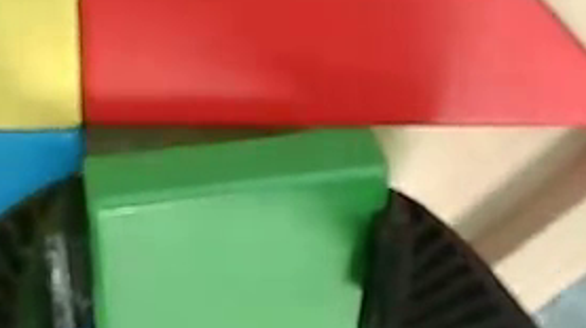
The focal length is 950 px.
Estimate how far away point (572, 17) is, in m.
0.113
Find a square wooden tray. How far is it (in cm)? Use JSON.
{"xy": [546, 204], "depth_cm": 12.5}
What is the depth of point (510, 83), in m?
0.115
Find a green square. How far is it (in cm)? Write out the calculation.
Position in the image: (231, 242)
Edges: (94, 275), (363, 246)
Apparent size = sqrt((363 - 94)**2 + (275 - 246)**2) = 271 px
Real size ~ 3.2 cm
Distance from the camera = focal length * real size / apparent size = 950 * 3.2 / 271 = 11.2 cm
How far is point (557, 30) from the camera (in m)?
0.113
